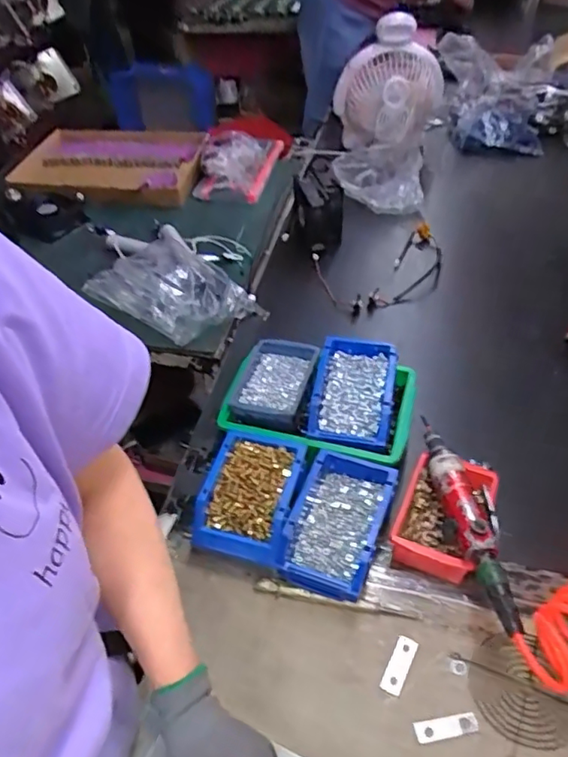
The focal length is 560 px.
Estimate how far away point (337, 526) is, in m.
0.629
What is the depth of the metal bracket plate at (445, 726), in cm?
55.4
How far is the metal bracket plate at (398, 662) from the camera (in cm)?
59.5
